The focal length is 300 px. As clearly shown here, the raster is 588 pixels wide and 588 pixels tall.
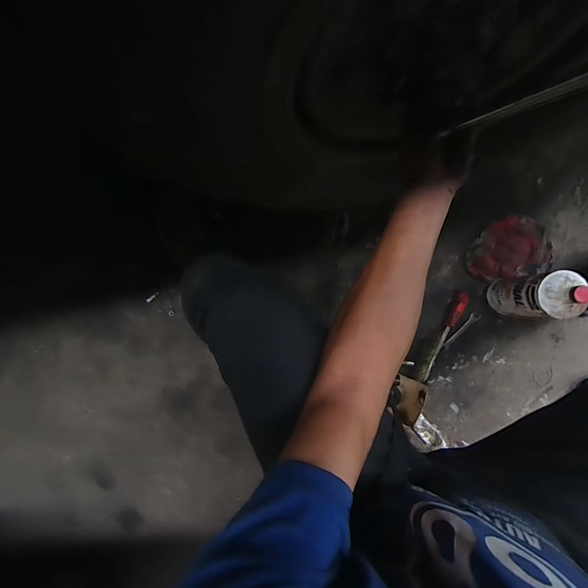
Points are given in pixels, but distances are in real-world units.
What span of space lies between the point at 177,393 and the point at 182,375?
46 millimetres

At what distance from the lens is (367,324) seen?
31.6 centimetres

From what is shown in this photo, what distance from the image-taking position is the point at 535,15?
314 mm

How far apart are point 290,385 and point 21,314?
0.571 metres

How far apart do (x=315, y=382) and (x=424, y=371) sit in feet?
1.611

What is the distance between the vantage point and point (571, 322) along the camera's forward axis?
2.270 ft

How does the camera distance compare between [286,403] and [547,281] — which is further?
[547,281]

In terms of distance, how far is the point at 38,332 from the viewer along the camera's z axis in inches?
27.38

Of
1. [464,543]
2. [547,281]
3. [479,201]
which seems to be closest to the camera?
[464,543]

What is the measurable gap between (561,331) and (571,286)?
0.824 ft

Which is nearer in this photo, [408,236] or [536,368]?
[408,236]

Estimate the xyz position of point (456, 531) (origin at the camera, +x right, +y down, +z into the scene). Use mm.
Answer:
(125, 182, 229)

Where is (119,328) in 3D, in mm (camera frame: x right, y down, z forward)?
(-425, 84, 730)

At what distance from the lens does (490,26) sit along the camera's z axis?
11.40 inches

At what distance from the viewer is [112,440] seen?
77.7 centimetres

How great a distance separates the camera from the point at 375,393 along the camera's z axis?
301 mm

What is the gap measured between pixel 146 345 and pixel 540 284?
2.802 feet

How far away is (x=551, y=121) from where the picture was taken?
663 mm

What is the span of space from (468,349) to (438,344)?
0.265ft

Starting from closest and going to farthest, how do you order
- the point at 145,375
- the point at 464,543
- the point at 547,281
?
the point at 464,543, the point at 547,281, the point at 145,375

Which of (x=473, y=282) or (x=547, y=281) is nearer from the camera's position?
(x=547, y=281)

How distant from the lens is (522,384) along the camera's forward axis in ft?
2.297

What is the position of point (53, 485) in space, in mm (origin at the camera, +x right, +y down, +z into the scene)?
(-588, 466, 730)
